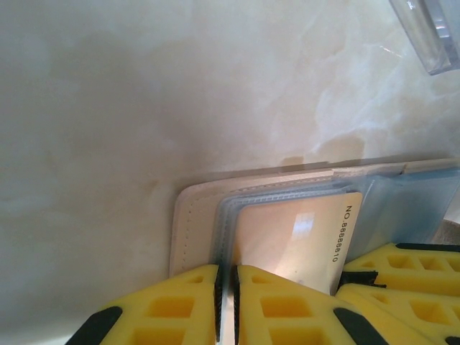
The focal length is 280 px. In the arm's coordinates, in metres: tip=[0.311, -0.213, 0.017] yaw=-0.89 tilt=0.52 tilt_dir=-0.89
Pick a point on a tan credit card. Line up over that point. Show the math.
Tan credit card: pixel (295, 237)
Spot straight below the gripper: (227, 278)
Offset right in the image ~ 0.025 m
Offset up in the image ~ 0.010 m
Image right, in the arm's axes = (cos(yaw), sin(yaw)) = (cos(-0.89), sin(-0.89)) = (0.629, -0.777)
Image up, in the arm's axes = (-sin(yaw), cos(yaw)) = (0.777, 0.629)
Move = offset right * image right + offset up * image up = 0.025 * (0.629, -0.777) + 0.010 * (0.777, 0.629) = (0.023, -0.013) m
New position = tip + move = (0.311, -0.213) + (0.023, -0.013) = (0.334, -0.226) m
Length of the move = sqrt(0.023**2 + (-0.013)**2) = 0.026 m
Lined up before the move (within 0.02 m)? 0.026 >= 0.02, so no
